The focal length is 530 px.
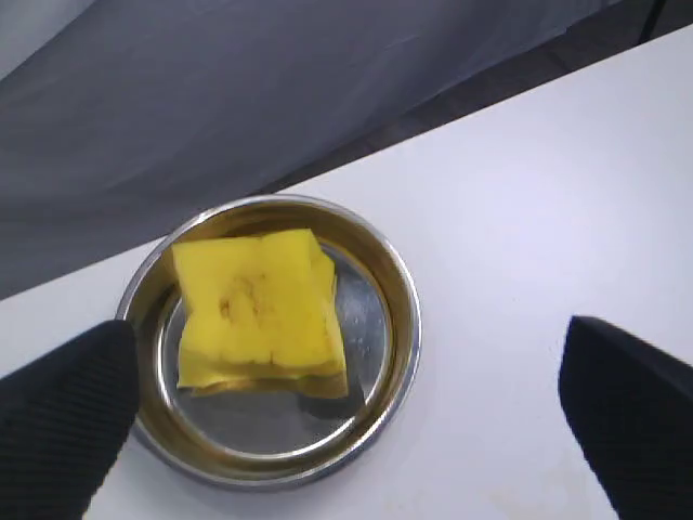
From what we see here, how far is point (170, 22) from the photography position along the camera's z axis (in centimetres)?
82.2

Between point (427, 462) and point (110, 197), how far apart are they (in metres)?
0.838

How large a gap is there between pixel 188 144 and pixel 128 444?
695mm

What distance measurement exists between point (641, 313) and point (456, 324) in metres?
0.146

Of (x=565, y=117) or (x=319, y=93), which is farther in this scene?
(x=319, y=93)

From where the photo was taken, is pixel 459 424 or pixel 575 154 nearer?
pixel 459 424

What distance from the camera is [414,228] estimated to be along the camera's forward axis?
0.481m

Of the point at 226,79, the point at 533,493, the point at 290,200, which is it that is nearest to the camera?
the point at 533,493

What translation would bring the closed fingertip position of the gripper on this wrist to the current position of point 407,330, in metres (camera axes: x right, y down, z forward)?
(0.046, 0.041, 0.284)

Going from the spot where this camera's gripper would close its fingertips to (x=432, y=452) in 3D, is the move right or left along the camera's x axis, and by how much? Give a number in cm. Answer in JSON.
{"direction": "right", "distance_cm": 6.3}

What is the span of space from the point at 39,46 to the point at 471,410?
755 millimetres

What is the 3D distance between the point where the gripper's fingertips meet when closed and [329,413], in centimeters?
31.0

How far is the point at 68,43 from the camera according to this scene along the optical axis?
0.774m

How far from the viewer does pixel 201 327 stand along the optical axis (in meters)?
0.386

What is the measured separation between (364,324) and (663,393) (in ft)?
1.182

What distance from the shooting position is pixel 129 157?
0.970 metres

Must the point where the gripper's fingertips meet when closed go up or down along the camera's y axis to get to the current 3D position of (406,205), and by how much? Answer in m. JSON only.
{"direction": "up", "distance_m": 0.060}

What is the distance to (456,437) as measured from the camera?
0.398 metres

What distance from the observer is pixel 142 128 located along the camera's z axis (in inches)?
36.91

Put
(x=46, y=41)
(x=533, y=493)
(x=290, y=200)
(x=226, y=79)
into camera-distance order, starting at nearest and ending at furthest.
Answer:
(x=533, y=493) → (x=290, y=200) → (x=46, y=41) → (x=226, y=79)

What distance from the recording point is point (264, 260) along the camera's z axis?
0.407 m

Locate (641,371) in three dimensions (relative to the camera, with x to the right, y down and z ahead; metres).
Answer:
(0.052, 0.024, 0.094)

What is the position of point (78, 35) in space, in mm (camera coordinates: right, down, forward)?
(-380, -286, 770)

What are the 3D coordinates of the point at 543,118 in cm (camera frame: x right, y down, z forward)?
(19.5, -11.5, 52.7)

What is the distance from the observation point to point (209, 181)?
111.5 centimetres

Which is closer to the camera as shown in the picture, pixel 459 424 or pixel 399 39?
pixel 459 424

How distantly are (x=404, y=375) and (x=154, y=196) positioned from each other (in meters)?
0.818
